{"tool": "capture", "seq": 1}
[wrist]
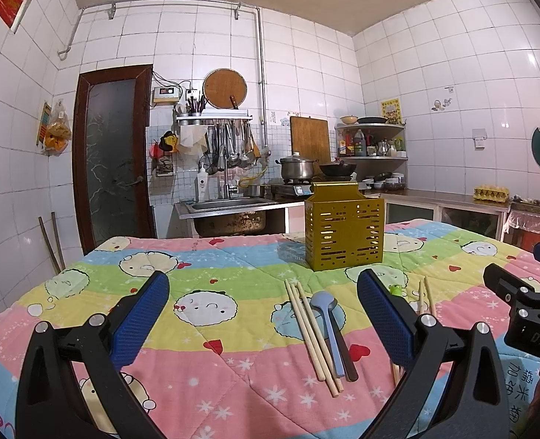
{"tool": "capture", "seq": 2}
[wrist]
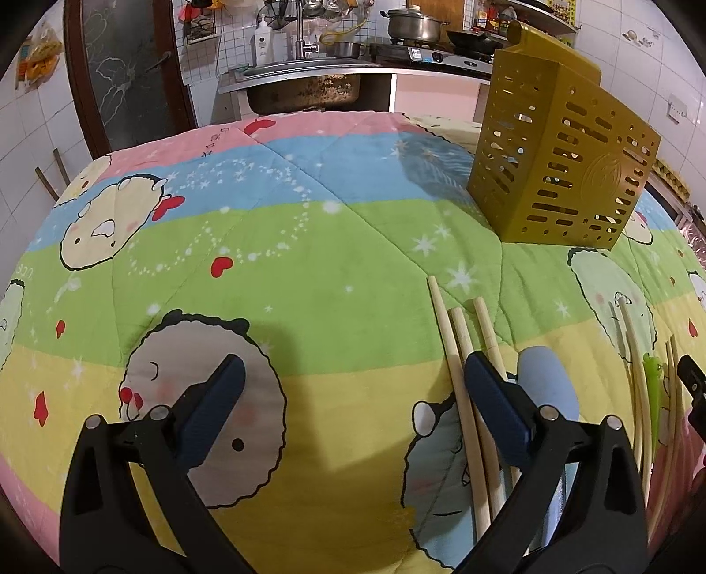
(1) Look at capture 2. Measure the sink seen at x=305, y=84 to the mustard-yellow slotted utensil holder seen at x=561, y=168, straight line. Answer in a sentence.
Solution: The Euclidean distance from the sink seen at x=305, y=84 to the mustard-yellow slotted utensil holder seen at x=561, y=168 measures 939 millimetres.
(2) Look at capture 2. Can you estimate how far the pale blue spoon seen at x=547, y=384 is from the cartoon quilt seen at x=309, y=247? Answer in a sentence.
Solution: distance from the cartoon quilt seen at x=309, y=247 to the pale blue spoon seen at x=547, y=384 is roughly 150 millimetres
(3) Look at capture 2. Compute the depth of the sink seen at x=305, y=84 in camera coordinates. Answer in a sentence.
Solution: The range from the camera to the sink seen at x=305, y=84 is 765 millimetres.
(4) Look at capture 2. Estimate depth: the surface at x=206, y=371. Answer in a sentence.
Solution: The scene depth at the surface at x=206, y=371 is 110 millimetres.
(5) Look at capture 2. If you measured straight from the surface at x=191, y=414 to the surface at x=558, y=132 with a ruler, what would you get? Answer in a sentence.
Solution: Measured in 3D, the distance from the surface at x=191, y=414 to the surface at x=558, y=132 is 216 millimetres.
